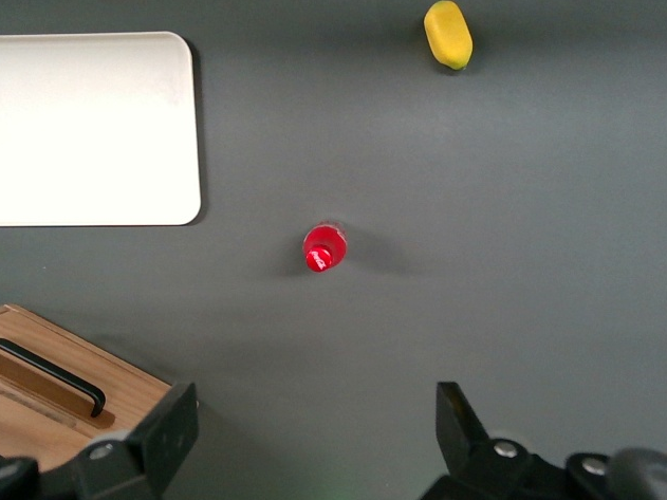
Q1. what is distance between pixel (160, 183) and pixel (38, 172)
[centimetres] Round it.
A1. 19

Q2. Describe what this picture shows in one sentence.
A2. A grey surface seen from above holds a white tray, a small red bottle-like object, a yellow object and part of a wooden piece with a black handle, with dark gripper parts along the bottom edge.

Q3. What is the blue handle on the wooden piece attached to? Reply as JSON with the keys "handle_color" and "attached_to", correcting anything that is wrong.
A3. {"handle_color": "black", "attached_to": "the wooden piece's light brown surface"}

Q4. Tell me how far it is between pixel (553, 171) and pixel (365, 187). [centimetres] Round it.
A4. 27

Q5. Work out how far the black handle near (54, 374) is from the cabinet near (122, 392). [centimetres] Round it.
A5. 10

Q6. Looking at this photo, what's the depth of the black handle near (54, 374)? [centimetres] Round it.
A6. 52

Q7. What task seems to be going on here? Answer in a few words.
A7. Possibly picking up a tabletop object

